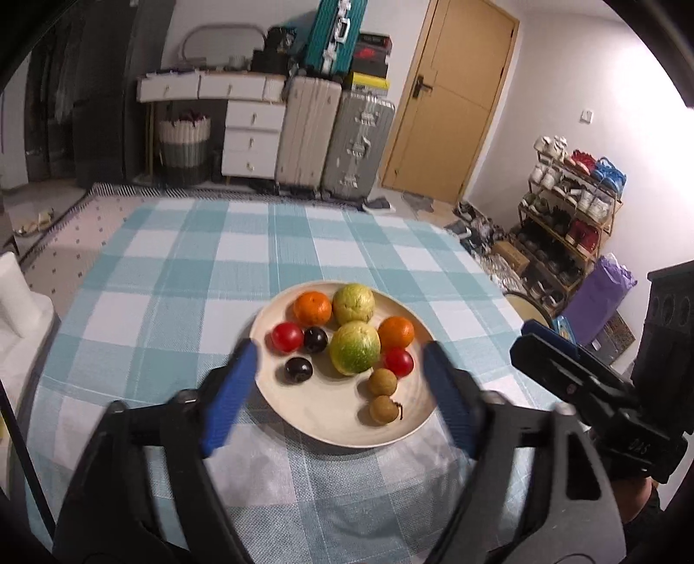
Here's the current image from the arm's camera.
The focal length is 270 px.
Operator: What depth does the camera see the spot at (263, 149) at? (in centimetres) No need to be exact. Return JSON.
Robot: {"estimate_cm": 174}
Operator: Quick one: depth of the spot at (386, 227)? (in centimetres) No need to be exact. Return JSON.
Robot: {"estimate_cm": 62}
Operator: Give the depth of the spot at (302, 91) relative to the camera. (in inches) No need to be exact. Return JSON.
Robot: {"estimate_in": 60}
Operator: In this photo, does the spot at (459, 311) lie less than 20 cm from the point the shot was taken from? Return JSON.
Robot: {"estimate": false}
